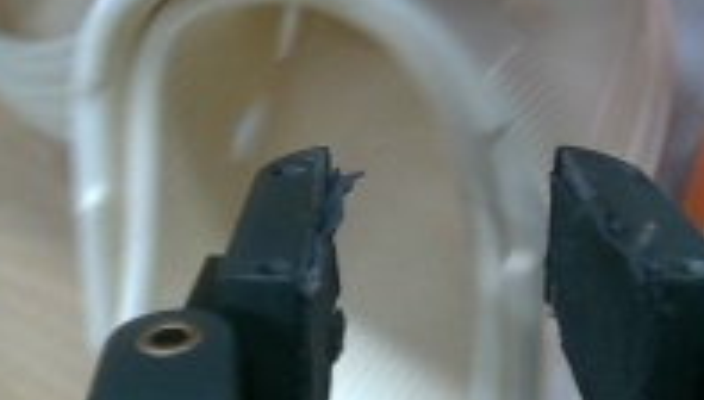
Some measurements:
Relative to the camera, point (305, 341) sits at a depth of 75 millimetres.
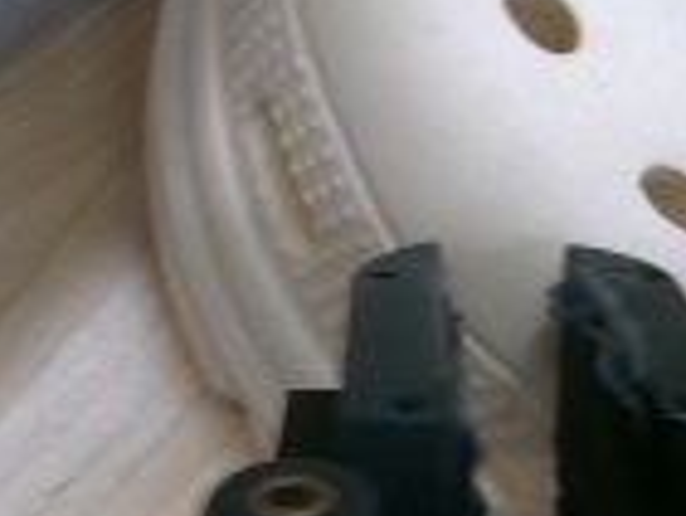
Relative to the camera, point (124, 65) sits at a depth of 168 millimetres.
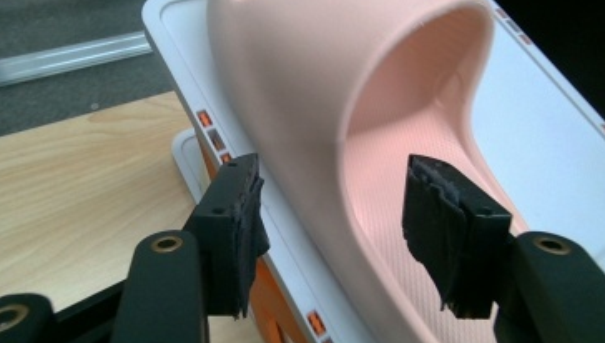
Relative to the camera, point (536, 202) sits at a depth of 205 millimetres.
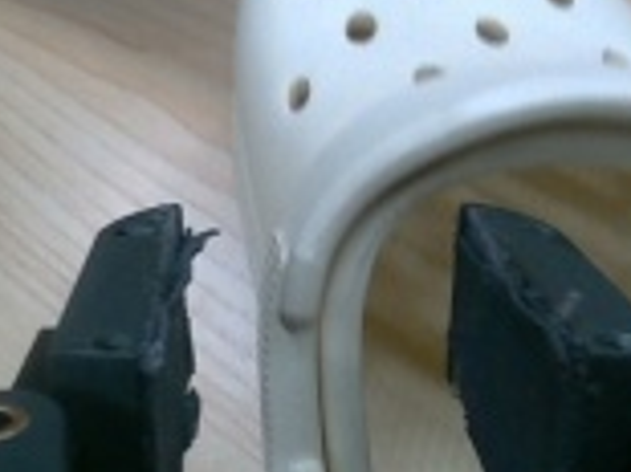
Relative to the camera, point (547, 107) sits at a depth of 107 millimetres.
